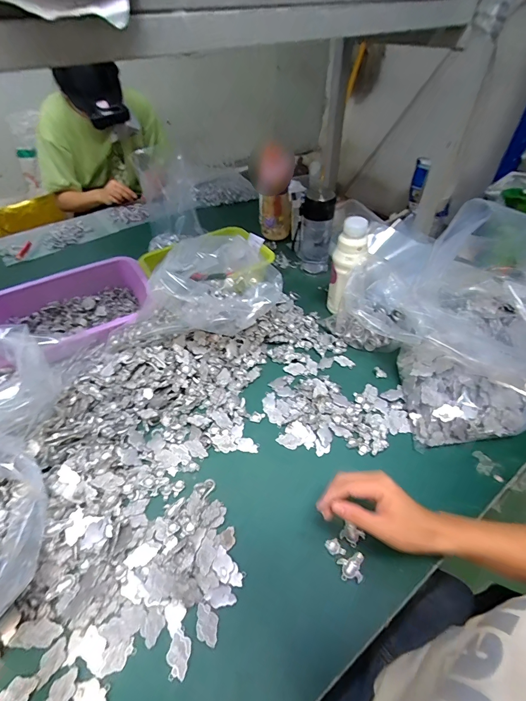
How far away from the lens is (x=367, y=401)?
1.790 feet

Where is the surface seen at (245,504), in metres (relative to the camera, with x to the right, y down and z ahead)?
(-0.023, 0.204, 0.441)

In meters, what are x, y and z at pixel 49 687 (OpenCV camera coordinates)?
(-0.209, 0.330, 0.325)

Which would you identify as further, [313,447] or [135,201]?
[135,201]

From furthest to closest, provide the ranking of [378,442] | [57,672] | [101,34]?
1. [378,442]
2. [57,672]
3. [101,34]

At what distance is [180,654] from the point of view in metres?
0.34

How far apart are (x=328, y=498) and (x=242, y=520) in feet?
0.43

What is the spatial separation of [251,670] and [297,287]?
0.67m

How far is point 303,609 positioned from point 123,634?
193 mm

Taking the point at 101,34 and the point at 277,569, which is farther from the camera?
the point at 277,569

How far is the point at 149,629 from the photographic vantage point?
0.35m

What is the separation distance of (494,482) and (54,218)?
168.5 centimetres

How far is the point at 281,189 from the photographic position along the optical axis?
78.7 centimetres

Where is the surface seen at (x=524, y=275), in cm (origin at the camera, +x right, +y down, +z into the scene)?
(44.0, -12.6, 55.9)

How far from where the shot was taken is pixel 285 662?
1.110ft

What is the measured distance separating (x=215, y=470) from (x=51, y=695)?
0.857 ft

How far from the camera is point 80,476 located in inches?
17.36

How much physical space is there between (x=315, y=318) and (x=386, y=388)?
20.8cm

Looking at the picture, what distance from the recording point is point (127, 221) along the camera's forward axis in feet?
3.26

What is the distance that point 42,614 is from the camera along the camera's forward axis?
0.36 m

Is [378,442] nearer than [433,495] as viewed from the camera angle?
No

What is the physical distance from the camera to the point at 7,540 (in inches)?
14.12

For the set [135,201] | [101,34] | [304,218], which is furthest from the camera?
[135,201]
